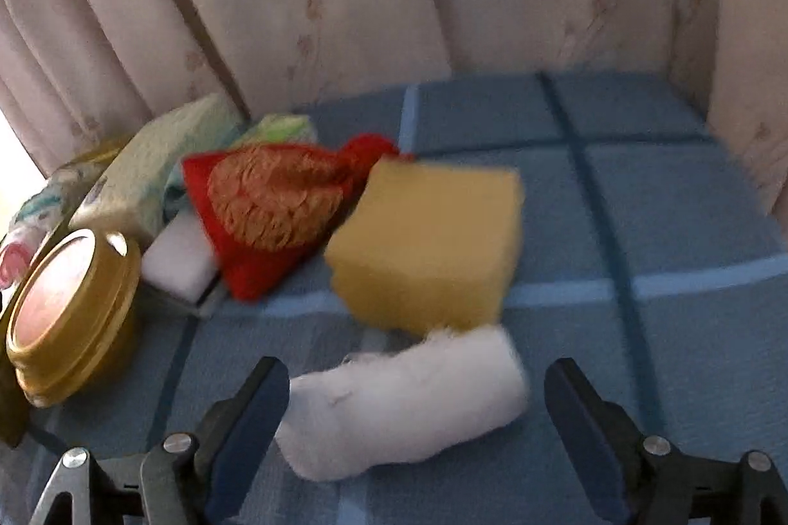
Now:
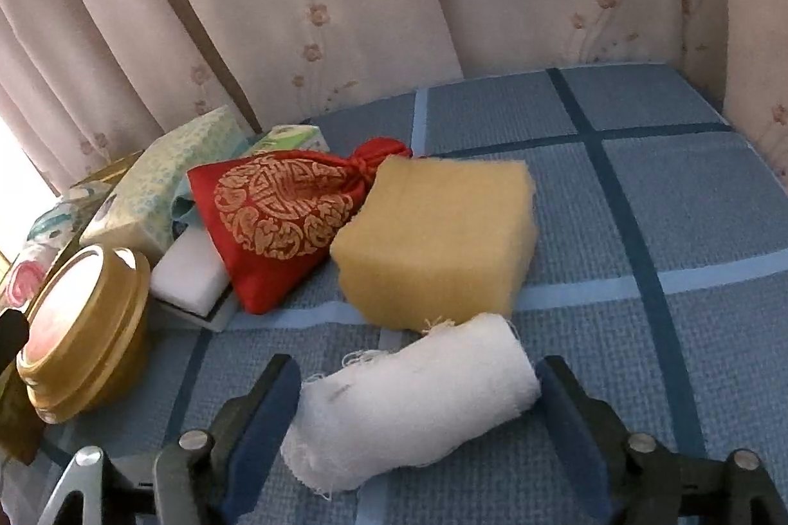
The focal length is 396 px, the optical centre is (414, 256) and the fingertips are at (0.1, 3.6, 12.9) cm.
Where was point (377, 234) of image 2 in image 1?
[371, 238]
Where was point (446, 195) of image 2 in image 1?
[439, 202]
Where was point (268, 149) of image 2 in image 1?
[259, 139]
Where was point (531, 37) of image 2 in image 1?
[522, 40]
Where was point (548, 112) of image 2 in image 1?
[535, 116]
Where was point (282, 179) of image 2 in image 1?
[273, 171]
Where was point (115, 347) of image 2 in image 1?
[105, 332]
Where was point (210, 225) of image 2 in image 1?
[202, 214]
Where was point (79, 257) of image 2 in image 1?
[69, 241]
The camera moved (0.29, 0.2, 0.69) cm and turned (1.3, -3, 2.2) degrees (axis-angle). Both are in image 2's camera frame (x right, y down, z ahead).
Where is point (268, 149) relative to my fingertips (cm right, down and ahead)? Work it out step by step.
Match in image 1: (259, 139)
Lens distortion: too large to triangulate
Estimated depth ~ 24.0 cm
Right of the camera ~ -9.6 cm
Down from the camera ~ -7.0 cm
From the fingertips = (right, down, depth) - fingertips = (-9.6, -7.0, 24.0) - (0.1, 3.6, 12.9) = (-9.7, -10.6, 11.1) cm
If I closed now, would that point be between the fingertips? no
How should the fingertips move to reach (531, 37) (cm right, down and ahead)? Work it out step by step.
Match in image 1: (522, 40)
Lens distortion: too large to triangulate
Estimated depth ~ 26.3 cm
Right of the camera ~ 9.0 cm
Down from the camera ~ -16.9 cm
From the fingertips = (right, down, depth) - fingertips = (9.0, -16.9, 26.3) - (0.1, 3.6, 12.9) = (8.9, -20.5, 13.4) cm
If I closed now, would that point be between the fingertips? no
